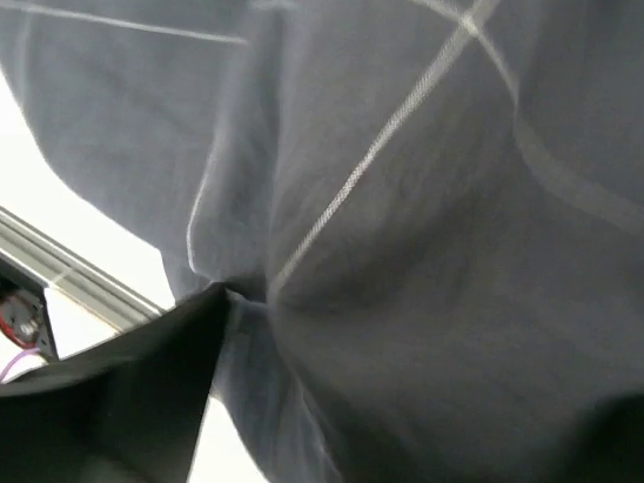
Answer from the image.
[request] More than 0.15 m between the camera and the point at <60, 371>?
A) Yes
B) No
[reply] B
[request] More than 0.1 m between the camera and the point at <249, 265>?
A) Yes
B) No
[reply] A
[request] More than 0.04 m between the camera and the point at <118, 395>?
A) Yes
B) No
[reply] A
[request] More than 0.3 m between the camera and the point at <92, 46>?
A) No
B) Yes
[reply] A
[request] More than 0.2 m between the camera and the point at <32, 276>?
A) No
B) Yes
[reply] B
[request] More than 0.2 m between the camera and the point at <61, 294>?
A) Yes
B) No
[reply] A
